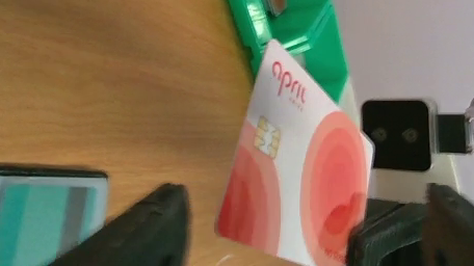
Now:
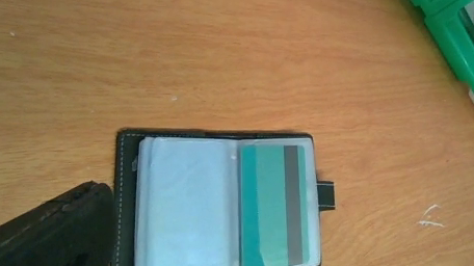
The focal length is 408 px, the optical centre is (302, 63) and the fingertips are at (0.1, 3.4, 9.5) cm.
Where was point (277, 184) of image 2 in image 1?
[49, 237]
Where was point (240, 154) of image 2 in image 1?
[3, 195]
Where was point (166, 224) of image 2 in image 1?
out of view
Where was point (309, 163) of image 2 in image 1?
[99, 209]
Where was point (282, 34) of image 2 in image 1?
[96, 47]
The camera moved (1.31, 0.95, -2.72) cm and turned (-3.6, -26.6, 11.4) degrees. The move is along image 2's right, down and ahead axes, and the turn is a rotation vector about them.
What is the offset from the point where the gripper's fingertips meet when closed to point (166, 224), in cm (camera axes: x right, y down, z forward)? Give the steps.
Same point in image 1: out of view, so can't triangulate
Depth by eye ≈ 24.3 cm
Right of the camera = (x - centre x) · depth / focal length = (166 - 302) · 24.3 / 408 = -8.1 cm
Down from the camera = (y - centre y) · depth / focal length = (224 - 63) · 24.3 / 408 = 9.6 cm
Offset = (right, down, depth) - fingertips = (-8.1, 9.6, 24.3) - (0.1, 3.4, 9.5) = (-8.2, 6.2, 14.8) cm
Between the fingers? no
